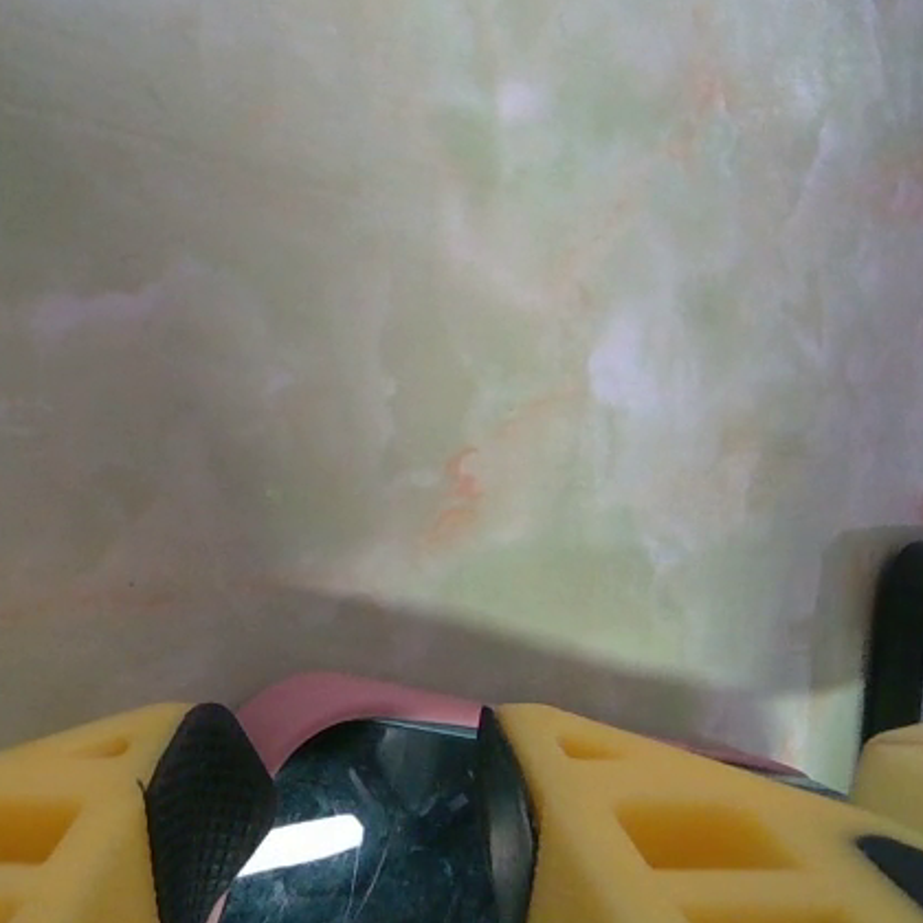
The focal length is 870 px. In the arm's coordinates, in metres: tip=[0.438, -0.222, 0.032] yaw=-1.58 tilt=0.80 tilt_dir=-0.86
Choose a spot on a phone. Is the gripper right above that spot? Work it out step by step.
Phone: pixel (361, 829)
Where the gripper would land: (317, 678)
Offset right in the picture ≈ 0.004 m
Offset up in the picture ≈ -0.019 m
Picture right, in the arm's axes = (cos(yaw), sin(yaw)) = (cos(-1.58), sin(-1.58)) = (-0.009, -1.000)
Picture up, in the arm's axes = (-sin(yaw), cos(yaw)) = (1.000, -0.009)
Move = offset right * picture right + offset up * picture up = 0.004 * (-0.009, -1.000) + (-0.019) * (1.000, -0.009) = (-0.019, -0.004) m
New position = tip + move = (0.438, -0.222) + (-0.019, -0.004) = (0.419, -0.226) m
Distance to move = sqrt((-0.019)^2 + (-0.004)^2) = 0.019 m
Lined up (within 0.02 m)? 0.019 < 0.02, so yes
